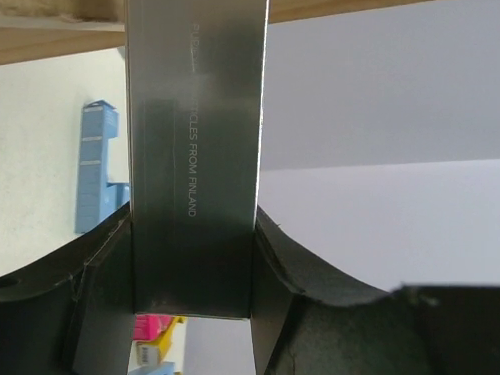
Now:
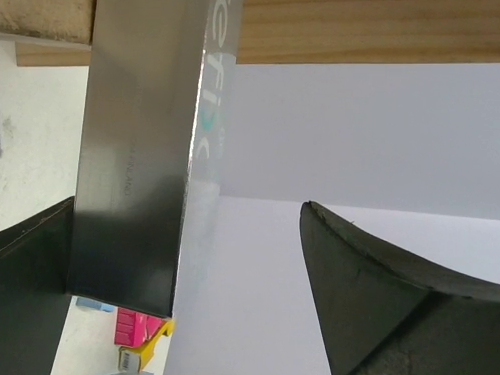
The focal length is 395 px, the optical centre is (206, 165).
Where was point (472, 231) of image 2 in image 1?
[471, 174]
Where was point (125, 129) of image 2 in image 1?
moved
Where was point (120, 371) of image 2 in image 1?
[140, 366]
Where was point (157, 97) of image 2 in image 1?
moved
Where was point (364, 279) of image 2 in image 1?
on the gripper
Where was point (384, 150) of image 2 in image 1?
[376, 104]
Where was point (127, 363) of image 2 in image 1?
[146, 357]
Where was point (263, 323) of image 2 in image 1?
hidden
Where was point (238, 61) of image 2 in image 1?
hidden
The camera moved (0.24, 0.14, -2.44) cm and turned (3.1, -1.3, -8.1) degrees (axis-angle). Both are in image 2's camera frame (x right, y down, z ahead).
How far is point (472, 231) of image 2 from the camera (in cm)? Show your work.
Match in image 1: (471, 174)
Lens distortion: small
Without the rotation = (471, 174) rotated by (-3.1, 1.3, 8.1) degrees = (480, 234)
Parallax in x = 480 - 472 = 8 px, too small to triangulate
Depth by eye: about 87.9 cm
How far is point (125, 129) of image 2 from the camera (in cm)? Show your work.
Match in image 1: it moved, so can't triangulate
Depth by eye: about 11.8 cm
